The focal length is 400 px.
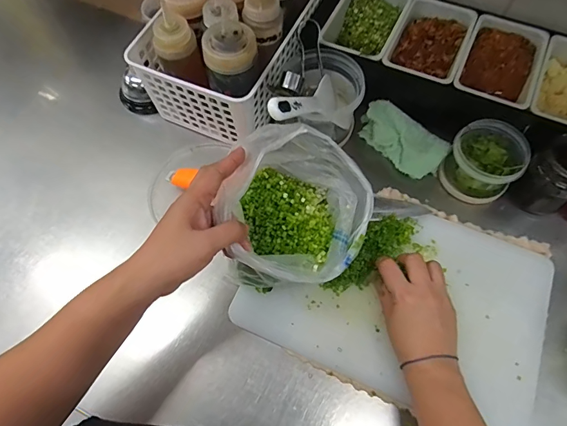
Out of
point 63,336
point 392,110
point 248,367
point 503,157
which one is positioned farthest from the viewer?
point 392,110

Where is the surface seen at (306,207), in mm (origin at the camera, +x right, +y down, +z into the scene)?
(25, -6, 442)

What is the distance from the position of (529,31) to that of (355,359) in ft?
1.562

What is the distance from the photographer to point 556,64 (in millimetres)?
531

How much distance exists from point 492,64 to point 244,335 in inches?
18.01

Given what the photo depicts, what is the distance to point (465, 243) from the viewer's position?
472 millimetres

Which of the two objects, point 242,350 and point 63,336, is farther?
point 242,350

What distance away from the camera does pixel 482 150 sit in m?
0.494

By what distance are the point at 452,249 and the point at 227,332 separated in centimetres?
27.8

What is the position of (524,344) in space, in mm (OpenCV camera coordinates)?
(255, 140, 421)

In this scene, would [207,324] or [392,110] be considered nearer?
[207,324]

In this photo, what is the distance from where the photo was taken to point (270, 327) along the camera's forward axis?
0.437m

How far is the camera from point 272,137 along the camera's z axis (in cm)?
38.2

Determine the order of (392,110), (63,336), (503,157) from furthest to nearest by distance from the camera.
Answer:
(392,110)
(503,157)
(63,336)

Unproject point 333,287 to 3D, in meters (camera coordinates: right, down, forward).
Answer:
(0.056, 0.084, 0.448)

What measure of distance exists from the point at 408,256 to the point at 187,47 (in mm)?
336

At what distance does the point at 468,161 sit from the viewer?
1.586 ft

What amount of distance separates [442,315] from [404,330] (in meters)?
0.040

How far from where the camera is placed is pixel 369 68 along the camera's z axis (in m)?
0.510

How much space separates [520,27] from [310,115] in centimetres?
31.9

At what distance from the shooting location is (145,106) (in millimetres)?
581

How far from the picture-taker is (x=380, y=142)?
536 millimetres

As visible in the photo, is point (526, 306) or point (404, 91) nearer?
point (526, 306)
